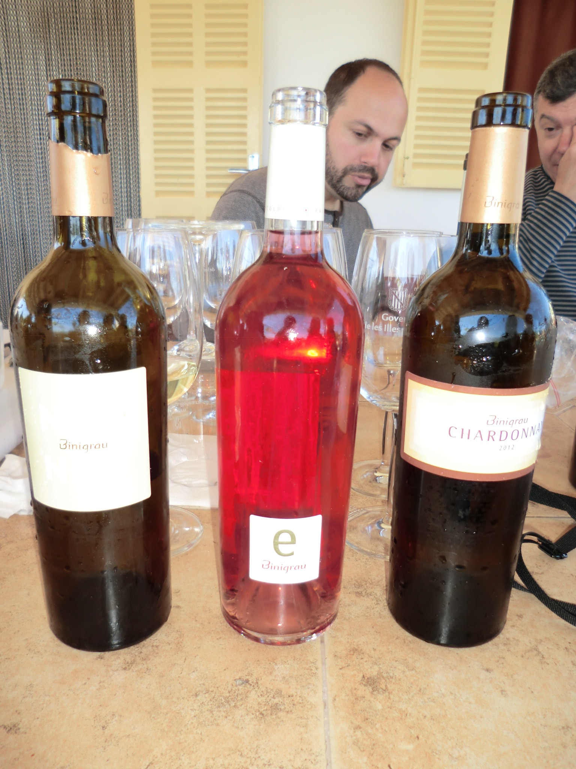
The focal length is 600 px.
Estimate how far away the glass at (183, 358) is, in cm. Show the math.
Opposite edges: (142, 220), (188, 548)
Physical size ≈ 24.5 cm
Size in the image = √((188 - 142)² + (548 - 220)²) = 331 px
Distance = focal length × physical size / size in the image = 600 × 24.5 / 331 = 44.4 cm
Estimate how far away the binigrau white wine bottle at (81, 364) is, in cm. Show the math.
Opposite edges: (84, 80), (95, 649)
Physical size ≈ 32.3 cm
Size in the image = √((95 - 84)² + (649 - 80)²) = 569 px
Distance = focal length × physical size / size in the image = 600 × 32.3 / 569 = 34.1 cm
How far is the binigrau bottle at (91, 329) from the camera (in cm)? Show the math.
Opposite edges: (83, 81), (94, 651)
Physical size ≈ 32.4 cm
Size in the image = √((94 - 83)² + (651 - 81)²) = 570 px
Distance = focal length × physical size / size in the image = 600 × 32.4 / 570 = 34.1 cm
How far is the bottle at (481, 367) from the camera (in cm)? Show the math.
Opposite edges: (502, 92), (450, 646)
Physical size ≈ 32.3 cm
Size in the image = √((502 - 450)² + (646 - 92)²) = 556 px
Distance = focal length × physical size / size in the image = 600 × 32.3 / 556 = 34.9 cm
